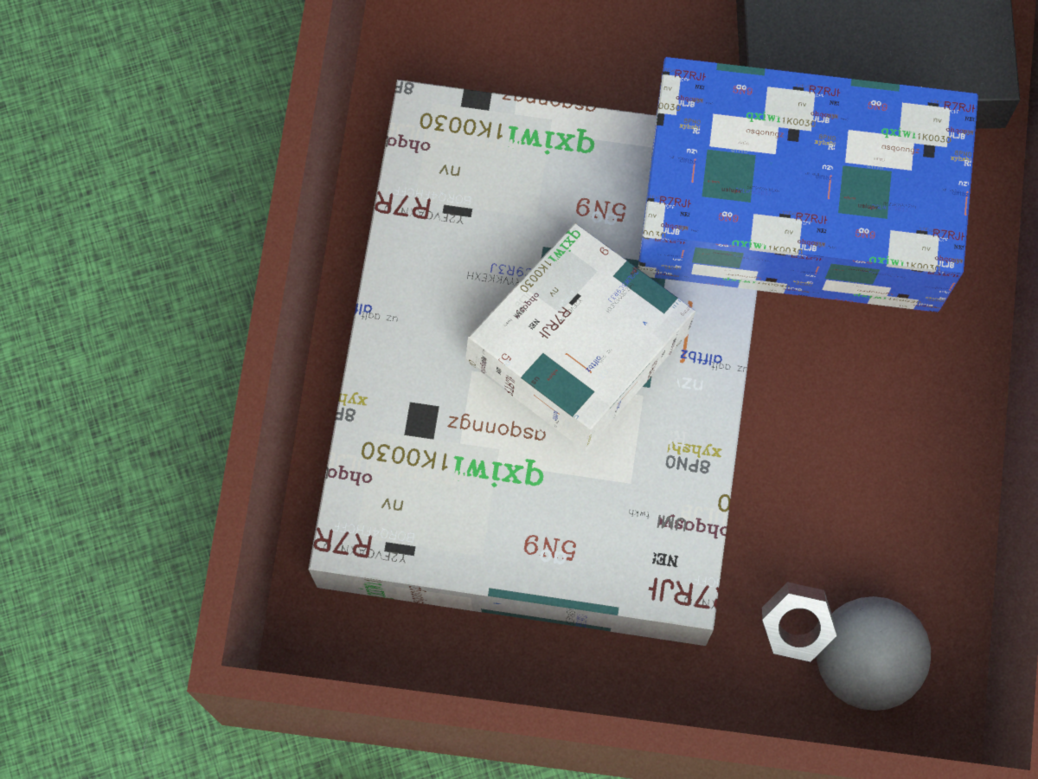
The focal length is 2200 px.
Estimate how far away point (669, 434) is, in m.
1.111
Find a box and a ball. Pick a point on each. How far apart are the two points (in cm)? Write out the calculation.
Box: at (579, 336), depth: about 108.6 cm
Ball: at (875, 654), depth: about 107.3 cm
Offset across the image: about 21.2 cm
Depth offset = 108.6 - 107.3 = 1.3 cm
Total distance = sqrt(offset across the image^2 + depth offset^2) = sqrt(21.2^2 + 1.3^2) = 21.2 cm
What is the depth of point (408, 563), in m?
1.093
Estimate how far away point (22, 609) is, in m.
1.141
